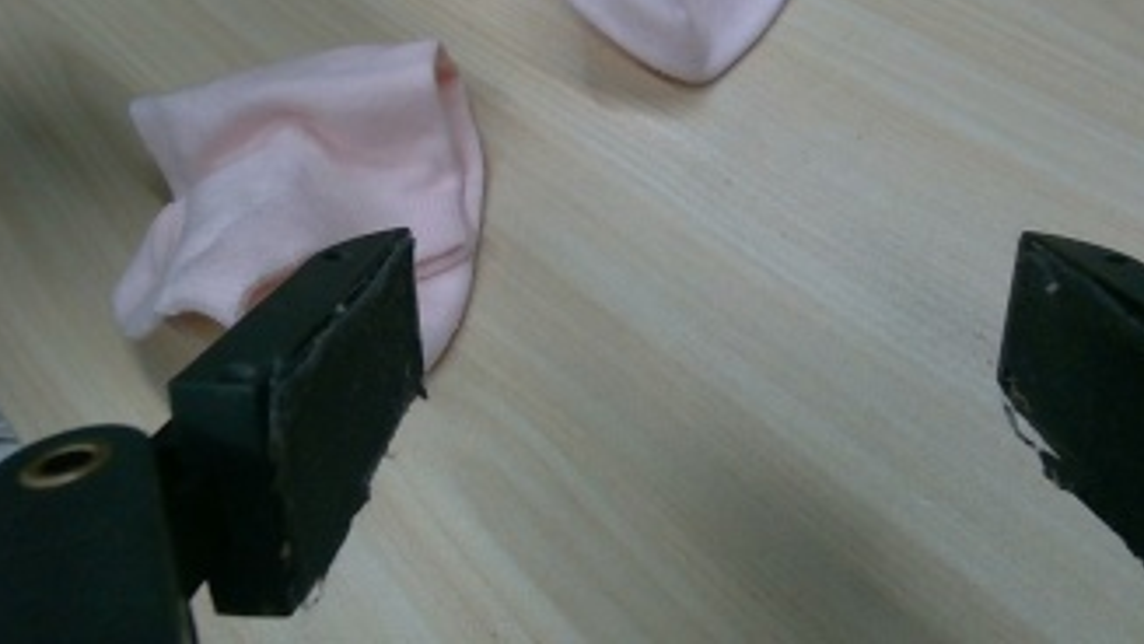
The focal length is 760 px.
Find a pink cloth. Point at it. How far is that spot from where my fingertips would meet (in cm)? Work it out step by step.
Where the fingertips would meet: pixel (702, 267), depth ~ 11.2 cm
Pink cloth: pixel (316, 152), depth ~ 17.5 cm
Ahead = object depth - fingertip depth = 17.5 - 11.2 = 6.3 cm
Right of the fingertips ~ -8.4 cm
Down from the fingertips ~ -2.3 cm
Total distance = sqrt(ahead**2 + right**2 + down**2) = sqrt(6.3**2 + (-8.4)**2 + (-2.3)**2) = 10.7 cm
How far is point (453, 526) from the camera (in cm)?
15.0
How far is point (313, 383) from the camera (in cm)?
6.9
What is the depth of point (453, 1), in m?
0.22
